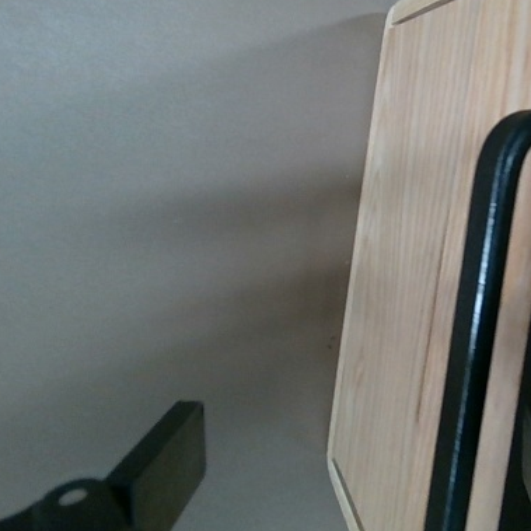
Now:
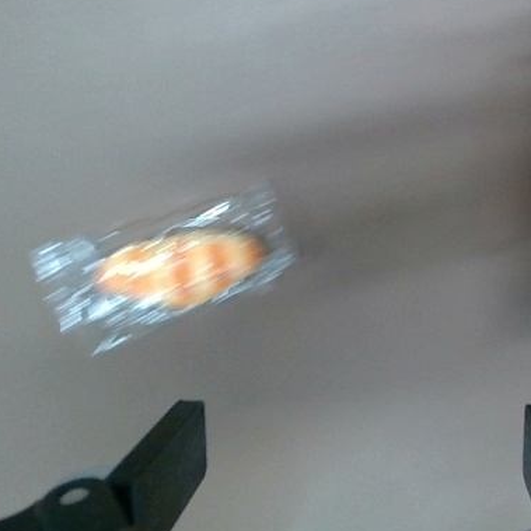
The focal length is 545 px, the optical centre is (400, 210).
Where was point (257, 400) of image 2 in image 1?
out of view
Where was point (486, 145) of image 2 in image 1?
[77, 293]
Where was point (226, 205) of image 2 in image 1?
out of view
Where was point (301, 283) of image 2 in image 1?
out of view
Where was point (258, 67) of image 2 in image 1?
out of view
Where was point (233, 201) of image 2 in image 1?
out of view
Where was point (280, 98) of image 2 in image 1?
out of view
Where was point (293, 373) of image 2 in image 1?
out of view
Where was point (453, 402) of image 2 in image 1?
out of view
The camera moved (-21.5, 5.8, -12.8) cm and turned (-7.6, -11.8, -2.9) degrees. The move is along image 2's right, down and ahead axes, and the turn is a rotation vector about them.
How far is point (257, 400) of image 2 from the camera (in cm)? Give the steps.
Same point in image 1: out of view, so can't triangulate
Depth by eye ≈ 55.3 cm
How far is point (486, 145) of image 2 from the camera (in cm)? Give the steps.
Same point in image 1: (77, 293)
Lens distortion: small
Corrected for the turn = (77, 293) rotated by (7.6, 11.8, 2.9) degrees = (214, 204)
Parallax in x = 214 - 486 = -272 px
Pixels from centre = 214 - 400 = -186 px
Depth = (focal length × move right - pixels from centre × move ahead) / parallax = (545 × (-21.5) - (-186) × (-12.8)) / (-272) = (-11717.5 - 2380.8) / (-272) = -14098.3 / (-272) = 51.8 cm
